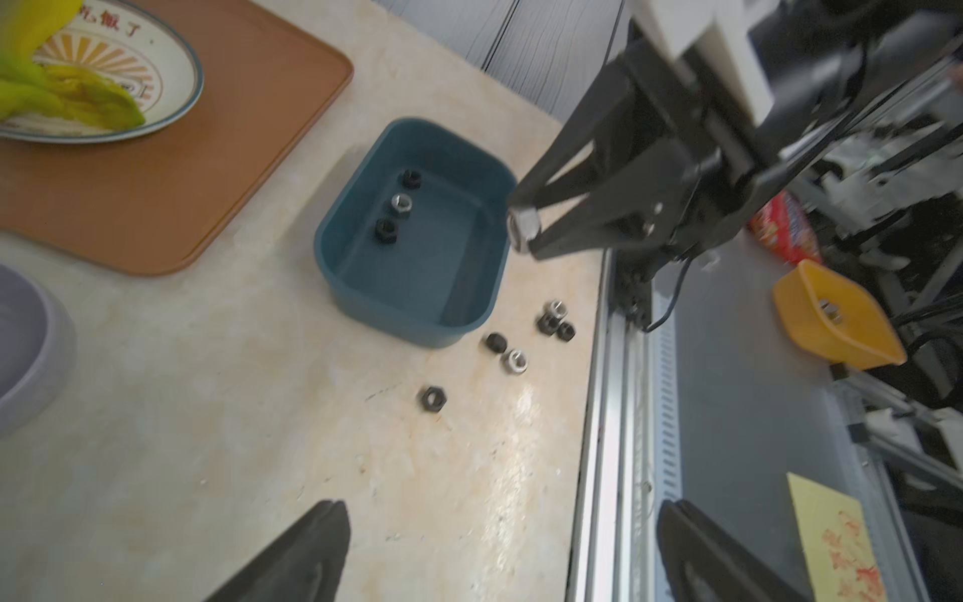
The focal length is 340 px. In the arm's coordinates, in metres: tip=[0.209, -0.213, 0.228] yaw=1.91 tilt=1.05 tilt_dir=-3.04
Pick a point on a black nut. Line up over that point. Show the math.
Black nut: at (433, 398)
Where the gripper would land: (393, 524)
Error right in the image ≈ 0.023 m
Error up in the image ≈ 0.098 m
Image right, in the arm's axes = (cos(yaw), sin(yaw)) = (cos(1.91), sin(1.91)) = (-0.333, 0.943)
Image up, in the arm's axes = (-sin(yaw), cos(yaw)) = (-0.943, -0.333)
Move = error right · image right + error up · image up = 0.023 · (-0.333, 0.943) + 0.098 · (-0.943, -0.333) = (-0.100, -0.011) m
New position = tip + move = (0.209, -0.213) + (-0.100, -0.011) = (0.109, -0.224) m
Distance to move = √((-0.100)² + (-0.011)²) = 0.101 m
Lined up already (within 0.02 m)? 0.101 ≥ 0.02, so no
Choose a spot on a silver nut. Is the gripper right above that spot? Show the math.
Silver nut: at (516, 362)
Where the gripper would land: (393, 524)
Error right in the image ≈ 0.112 m
Error up in the image ≈ 0.146 m
Image right, in the arm's axes = (cos(yaw), sin(yaw)) = (cos(1.91), sin(1.91)) = (-0.333, 0.943)
Image up, in the arm's axes = (-sin(yaw), cos(yaw)) = (-0.943, -0.333)
Move = error right · image right + error up · image up = 0.112 · (-0.333, 0.943) + 0.146 · (-0.943, -0.333) = (-0.175, 0.057) m
New position = tip + move = (0.209, -0.213) + (-0.175, 0.057) = (0.034, -0.156) m
Distance to move = √((-0.175)² + 0.057²) = 0.184 m
Lined up (within 0.02 m)? 0.184 ≥ 0.02, so no
